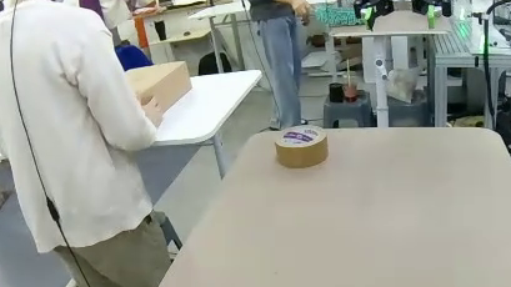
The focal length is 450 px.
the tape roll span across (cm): 11
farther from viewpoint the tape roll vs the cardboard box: cardboard box
